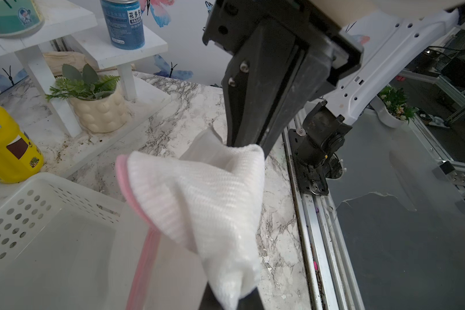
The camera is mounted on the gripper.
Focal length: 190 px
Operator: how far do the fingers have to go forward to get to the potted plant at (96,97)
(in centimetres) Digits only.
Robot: 32.2
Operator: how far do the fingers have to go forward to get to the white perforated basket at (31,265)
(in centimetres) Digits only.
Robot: 12.4
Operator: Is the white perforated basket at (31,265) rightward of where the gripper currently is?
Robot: no
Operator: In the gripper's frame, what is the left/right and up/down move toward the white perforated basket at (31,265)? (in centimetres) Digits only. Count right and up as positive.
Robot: -28.8, -16.8
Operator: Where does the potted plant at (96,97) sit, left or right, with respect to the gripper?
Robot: left
